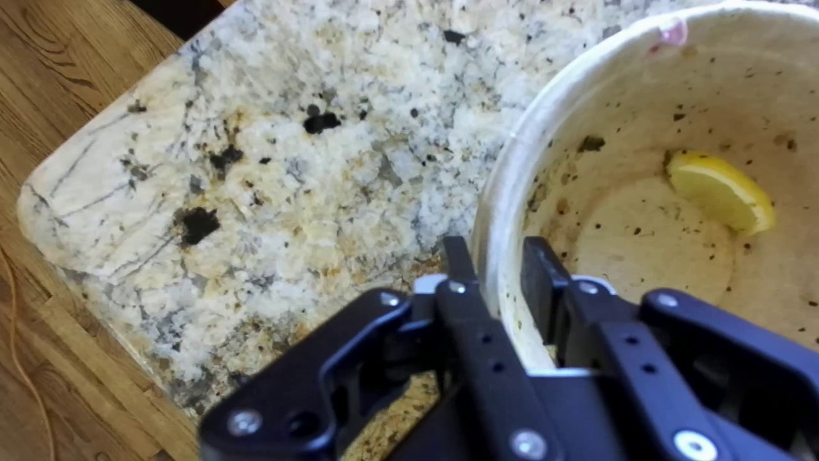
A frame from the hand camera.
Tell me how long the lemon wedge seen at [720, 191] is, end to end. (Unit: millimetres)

Approx. 55 millimetres

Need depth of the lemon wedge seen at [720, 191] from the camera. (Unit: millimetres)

Approx. 211 millimetres

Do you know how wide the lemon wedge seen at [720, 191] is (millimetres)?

Approx. 25 millimetres

